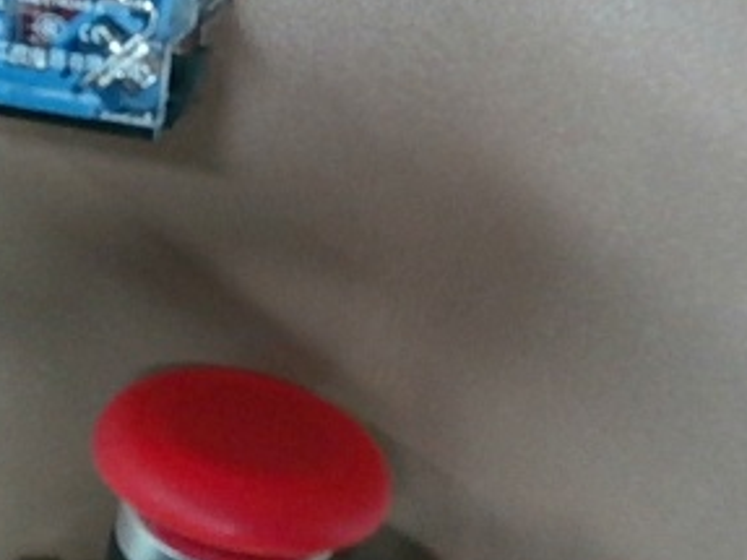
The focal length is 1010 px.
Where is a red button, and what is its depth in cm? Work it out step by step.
Pixel: (258, 477)
Edge pixels: (97, 422), (384, 518)
Size in the image = √((384 − 97)² + (518 − 422)²) = 303 px
Real size ≈ 3.8 cm
Depth = focal length × real size / size in the image = 1010 × 3.8 / 303 = 12.7 cm
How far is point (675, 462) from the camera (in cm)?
14.9
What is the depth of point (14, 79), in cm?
11.1
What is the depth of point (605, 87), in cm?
13.6
